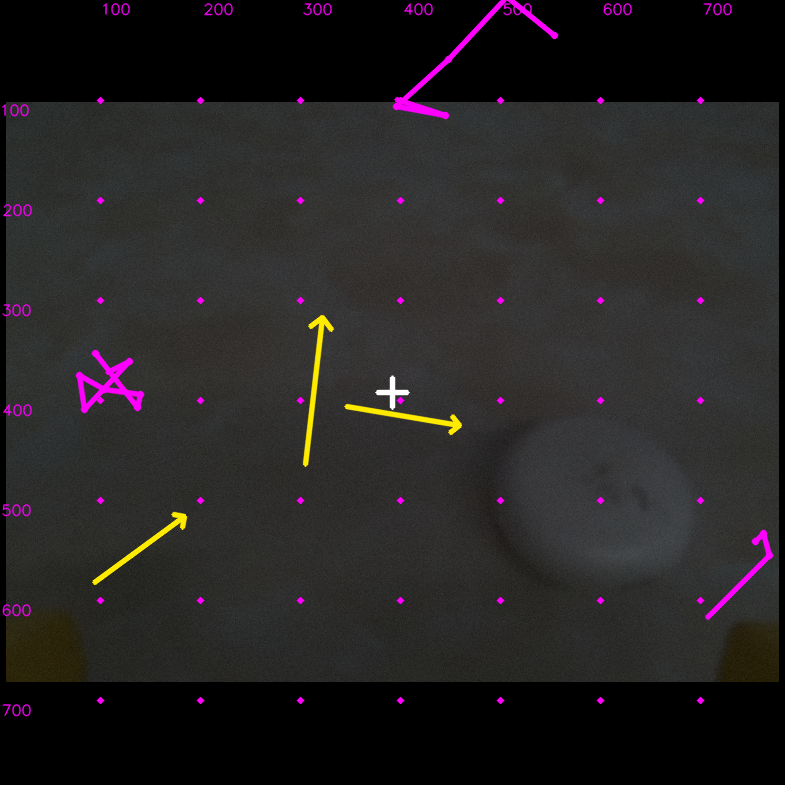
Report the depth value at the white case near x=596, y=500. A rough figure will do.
About 153mm from the camera.
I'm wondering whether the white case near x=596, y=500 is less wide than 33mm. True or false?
False
